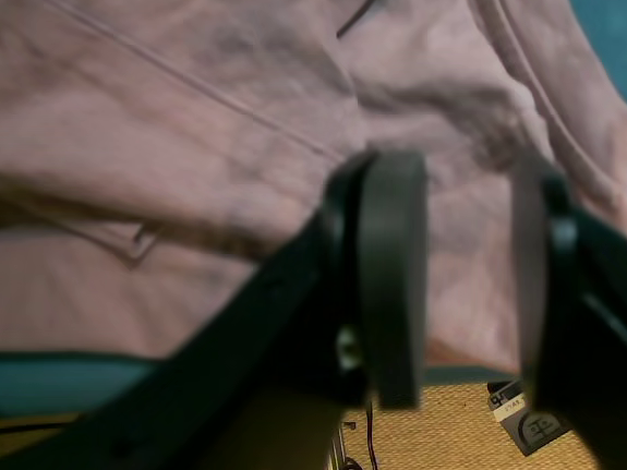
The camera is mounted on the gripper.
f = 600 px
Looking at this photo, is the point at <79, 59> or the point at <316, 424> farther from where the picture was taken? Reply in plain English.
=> The point at <79, 59> is deeper.
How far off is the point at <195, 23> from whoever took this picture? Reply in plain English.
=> Maybe 22.4 cm.
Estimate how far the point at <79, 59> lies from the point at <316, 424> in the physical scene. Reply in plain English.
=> approx 19.1 cm
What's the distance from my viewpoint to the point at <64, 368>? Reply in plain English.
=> The camera is 25.9 cm from the point at <64, 368>.
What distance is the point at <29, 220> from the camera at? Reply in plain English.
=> Looks like 25.9 cm.
